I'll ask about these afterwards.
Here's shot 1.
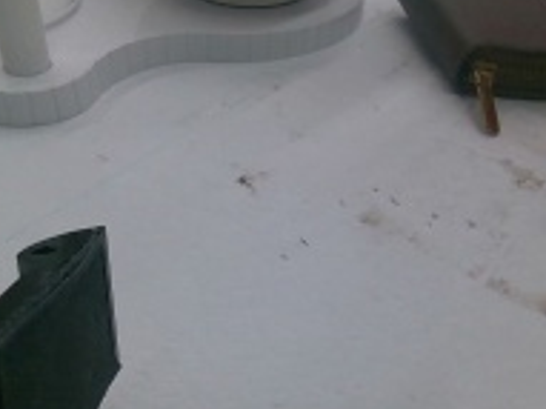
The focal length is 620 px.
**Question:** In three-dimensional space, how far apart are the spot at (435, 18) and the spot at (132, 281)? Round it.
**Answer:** 22 cm.

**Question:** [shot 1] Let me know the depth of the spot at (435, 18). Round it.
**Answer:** 33 cm.

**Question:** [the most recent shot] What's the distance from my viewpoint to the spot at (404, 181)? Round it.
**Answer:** 25 cm.

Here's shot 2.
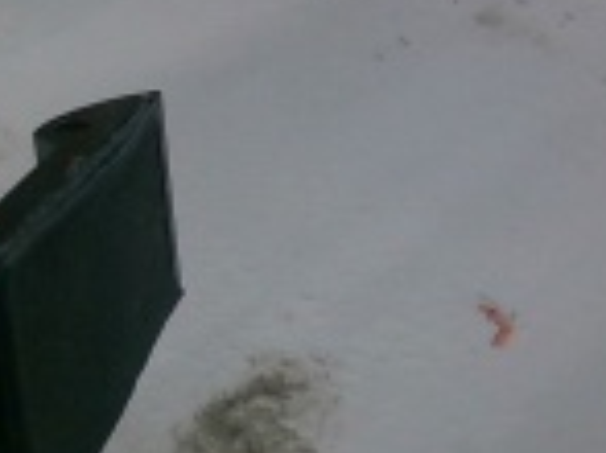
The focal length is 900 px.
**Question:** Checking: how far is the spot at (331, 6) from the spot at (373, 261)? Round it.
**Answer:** 10 cm.

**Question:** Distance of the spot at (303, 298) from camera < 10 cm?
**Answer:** No.

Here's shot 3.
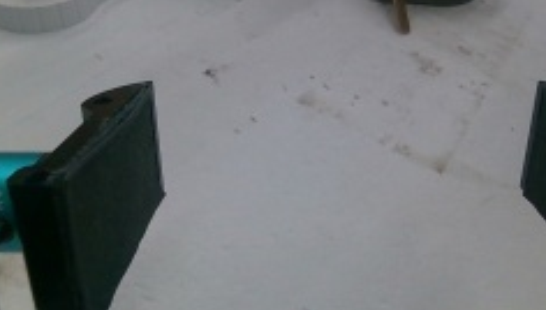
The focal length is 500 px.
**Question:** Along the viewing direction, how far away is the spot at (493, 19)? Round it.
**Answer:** 31 cm.

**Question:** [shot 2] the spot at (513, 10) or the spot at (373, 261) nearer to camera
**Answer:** The spot at (373, 261).

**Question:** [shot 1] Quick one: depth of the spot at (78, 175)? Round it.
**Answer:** 24 cm.

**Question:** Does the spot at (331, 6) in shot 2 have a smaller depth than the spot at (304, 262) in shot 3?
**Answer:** No.

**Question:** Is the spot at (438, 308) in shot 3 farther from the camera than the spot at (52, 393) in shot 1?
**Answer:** Yes.

